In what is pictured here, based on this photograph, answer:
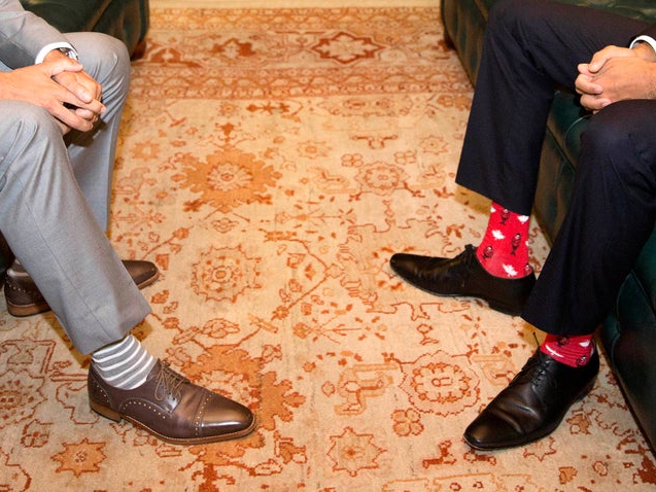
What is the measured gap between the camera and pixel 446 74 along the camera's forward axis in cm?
268

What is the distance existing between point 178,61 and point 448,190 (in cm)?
121

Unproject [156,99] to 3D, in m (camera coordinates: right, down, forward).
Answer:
(-0.58, -0.50, 2.55)

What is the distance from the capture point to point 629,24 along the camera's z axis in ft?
5.25

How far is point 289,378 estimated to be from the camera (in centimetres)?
160

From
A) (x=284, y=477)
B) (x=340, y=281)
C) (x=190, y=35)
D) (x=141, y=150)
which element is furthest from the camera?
(x=190, y=35)

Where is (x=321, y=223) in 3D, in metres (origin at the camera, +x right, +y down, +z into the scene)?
(-0.02, -0.06, 2.03)

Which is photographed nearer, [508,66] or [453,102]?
[508,66]

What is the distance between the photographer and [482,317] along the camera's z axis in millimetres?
1753

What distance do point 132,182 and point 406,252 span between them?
828 mm

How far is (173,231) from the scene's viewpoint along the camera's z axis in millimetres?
2003

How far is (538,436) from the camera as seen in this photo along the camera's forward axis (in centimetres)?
147

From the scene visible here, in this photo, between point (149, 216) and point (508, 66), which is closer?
point (508, 66)

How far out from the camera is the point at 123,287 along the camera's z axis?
1345mm

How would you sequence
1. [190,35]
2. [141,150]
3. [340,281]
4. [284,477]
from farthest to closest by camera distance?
[190,35] > [141,150] > [340,281] > [284,477]

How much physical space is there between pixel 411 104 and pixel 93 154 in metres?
1.24

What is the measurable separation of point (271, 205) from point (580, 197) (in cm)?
98

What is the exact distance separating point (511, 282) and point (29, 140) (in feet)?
3.52

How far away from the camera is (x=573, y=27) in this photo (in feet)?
5.26

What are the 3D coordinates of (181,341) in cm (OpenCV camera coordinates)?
(-33, 21, 169)

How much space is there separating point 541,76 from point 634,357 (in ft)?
2.05

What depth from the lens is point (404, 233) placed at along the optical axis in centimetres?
200

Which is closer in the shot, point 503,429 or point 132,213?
point 503,429
